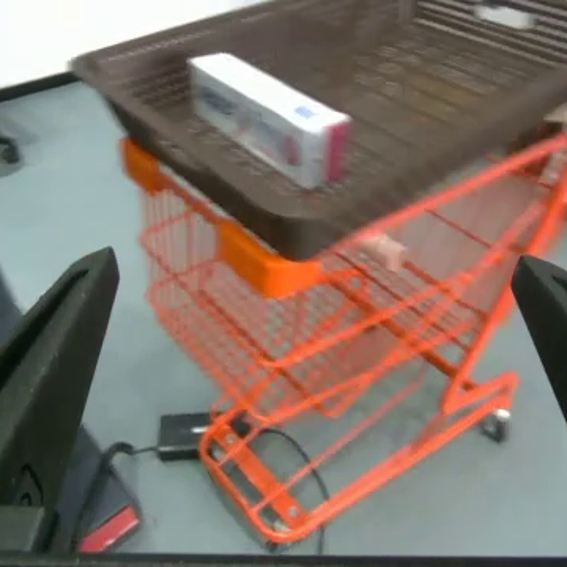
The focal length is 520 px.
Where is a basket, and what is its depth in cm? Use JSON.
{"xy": [444, 79], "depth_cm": 59.4}
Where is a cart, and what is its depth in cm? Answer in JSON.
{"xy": [405, 62], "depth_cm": 61.9}
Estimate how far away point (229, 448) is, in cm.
104.2
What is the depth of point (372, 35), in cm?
66.8
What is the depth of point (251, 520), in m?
0.951
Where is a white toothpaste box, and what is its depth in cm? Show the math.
Location: (290, 128)
Endpoints: (249, 149), (284, 84)
Apparent size = √((284 − 249)² + (149 − 84)²) = 74 px
Actual size ≈ 6.4 cm
Distance = focal length × actual size / apparent size = 520 × 6.4 / 74 = 45.0 cm
